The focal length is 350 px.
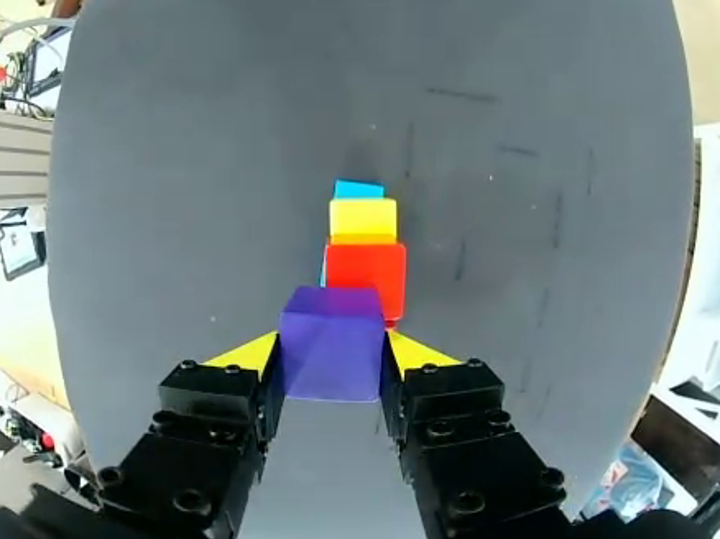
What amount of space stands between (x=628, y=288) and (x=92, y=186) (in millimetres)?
498

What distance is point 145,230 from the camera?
9.42 inches

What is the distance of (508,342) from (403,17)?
271 millimetres

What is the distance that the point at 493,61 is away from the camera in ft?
0.71

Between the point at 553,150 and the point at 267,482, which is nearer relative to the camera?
the point at 553,150

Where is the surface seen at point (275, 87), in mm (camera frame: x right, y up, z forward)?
(-60, 128, 218)

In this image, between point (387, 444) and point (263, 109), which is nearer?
point (263, 109)

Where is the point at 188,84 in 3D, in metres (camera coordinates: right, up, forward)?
(-0.132, 0.137, 0.214)

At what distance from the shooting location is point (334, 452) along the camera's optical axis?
28.9 cm

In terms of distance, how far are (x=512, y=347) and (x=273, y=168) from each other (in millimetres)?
236

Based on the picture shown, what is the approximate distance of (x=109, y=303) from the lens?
254 mm

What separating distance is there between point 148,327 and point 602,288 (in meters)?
0.40

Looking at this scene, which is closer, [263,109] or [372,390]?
[372,390]

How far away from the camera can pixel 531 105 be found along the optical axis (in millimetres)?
224

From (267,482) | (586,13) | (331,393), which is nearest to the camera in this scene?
(331,393)

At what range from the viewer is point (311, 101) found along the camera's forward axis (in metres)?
0.22

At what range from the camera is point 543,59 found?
0.21m

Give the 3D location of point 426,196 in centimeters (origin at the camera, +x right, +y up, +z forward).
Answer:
(4.7, 5.1, 23.9)

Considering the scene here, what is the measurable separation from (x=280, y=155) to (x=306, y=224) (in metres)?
0.05

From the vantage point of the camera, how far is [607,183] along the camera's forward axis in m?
0.24

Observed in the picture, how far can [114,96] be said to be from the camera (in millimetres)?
211

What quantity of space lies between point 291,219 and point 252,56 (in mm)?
126

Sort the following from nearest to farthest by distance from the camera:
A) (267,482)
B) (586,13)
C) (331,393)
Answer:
(331,393) → (586,13) → (267,482)
